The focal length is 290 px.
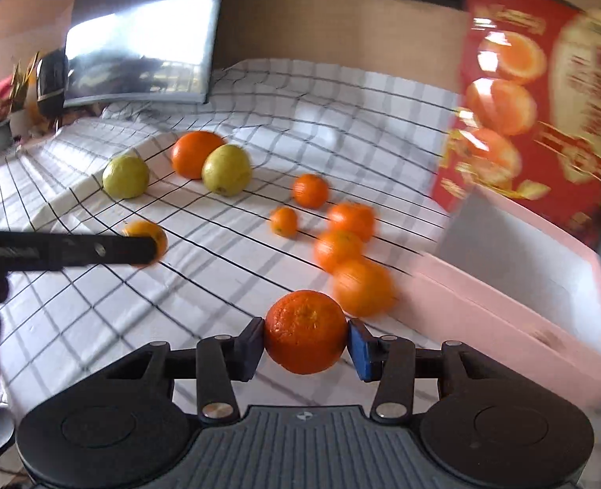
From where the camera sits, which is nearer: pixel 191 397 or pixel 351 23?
pixel 191 397

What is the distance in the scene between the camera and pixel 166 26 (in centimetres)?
39.1

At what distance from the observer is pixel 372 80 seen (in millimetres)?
420

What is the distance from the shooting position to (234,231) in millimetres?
305

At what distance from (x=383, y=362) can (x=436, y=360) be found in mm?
18

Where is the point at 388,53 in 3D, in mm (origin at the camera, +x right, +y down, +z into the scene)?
(139, -307, 384)

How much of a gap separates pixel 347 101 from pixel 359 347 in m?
0.460

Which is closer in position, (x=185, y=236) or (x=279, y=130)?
(x=185, y=236)

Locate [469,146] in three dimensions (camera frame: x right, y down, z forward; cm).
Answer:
(22.0, -13.0, 32.4)

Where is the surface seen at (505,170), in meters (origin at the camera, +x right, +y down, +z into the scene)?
(0.249, -0.092, 0.287)

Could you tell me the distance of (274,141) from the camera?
45.2 cm

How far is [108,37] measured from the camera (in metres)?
0.472

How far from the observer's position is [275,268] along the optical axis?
0.264 m

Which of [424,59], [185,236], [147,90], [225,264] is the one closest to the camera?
[225,264]

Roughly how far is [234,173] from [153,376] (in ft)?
0.974

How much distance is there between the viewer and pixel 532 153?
0.254m

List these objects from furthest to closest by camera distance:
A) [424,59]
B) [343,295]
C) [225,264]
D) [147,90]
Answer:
[147,90]
[424,59]
[225,264]
[343,295]

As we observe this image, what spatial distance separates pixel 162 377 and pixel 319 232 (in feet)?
0.850

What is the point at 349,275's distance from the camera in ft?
0.692

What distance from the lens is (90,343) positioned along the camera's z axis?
0.578 feet

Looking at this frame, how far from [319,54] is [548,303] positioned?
20.19 inches

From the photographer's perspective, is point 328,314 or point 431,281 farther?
point 431,281

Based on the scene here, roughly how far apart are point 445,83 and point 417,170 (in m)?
0.152
